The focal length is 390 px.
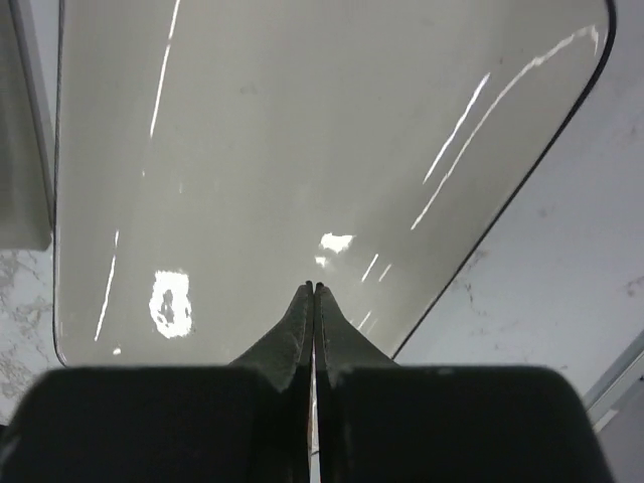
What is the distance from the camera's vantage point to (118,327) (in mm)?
233

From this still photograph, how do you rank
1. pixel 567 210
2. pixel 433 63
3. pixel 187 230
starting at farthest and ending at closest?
pixel 187 230 > pixel 567 210 > pixel 433 63

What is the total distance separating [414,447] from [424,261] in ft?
0.52

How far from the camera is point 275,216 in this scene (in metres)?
0.18

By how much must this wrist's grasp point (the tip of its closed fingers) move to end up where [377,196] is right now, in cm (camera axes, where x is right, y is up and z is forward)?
(2.7, 4.0, 1.9)

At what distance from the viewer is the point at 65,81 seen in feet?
0.53

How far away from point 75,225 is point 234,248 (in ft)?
0.27

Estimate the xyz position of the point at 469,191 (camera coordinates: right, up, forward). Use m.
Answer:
(0.062, 0.021, 0.162)

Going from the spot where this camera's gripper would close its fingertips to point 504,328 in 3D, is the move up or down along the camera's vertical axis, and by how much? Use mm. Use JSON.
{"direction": "down", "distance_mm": 22}

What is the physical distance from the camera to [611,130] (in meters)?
0.14

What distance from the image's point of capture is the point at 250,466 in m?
0.03

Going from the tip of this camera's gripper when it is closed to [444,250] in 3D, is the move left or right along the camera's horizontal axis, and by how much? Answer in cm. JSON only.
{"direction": "right", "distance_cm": 5.8}

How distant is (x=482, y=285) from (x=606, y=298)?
0.184 feet

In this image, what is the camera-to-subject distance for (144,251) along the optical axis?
0.20m

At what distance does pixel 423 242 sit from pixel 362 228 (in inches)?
1.09

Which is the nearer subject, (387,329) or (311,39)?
(311,39)

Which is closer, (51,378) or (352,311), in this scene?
(51,378)

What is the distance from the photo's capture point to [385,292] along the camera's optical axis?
0.636ft

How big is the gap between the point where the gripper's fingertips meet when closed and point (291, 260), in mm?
46

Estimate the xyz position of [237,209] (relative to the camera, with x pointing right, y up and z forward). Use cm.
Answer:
(-3.8, 1.5, 18.1)

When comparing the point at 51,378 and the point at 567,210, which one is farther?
the point at 567,210

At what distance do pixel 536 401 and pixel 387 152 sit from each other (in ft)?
0.45

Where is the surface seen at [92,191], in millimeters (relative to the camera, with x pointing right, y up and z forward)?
(-109, 24, 187)

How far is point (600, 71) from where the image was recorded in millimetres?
135

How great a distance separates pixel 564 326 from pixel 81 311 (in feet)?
0.86

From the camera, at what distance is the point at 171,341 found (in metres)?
0.23

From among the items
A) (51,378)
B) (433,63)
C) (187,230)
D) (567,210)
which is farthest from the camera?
(187,230)
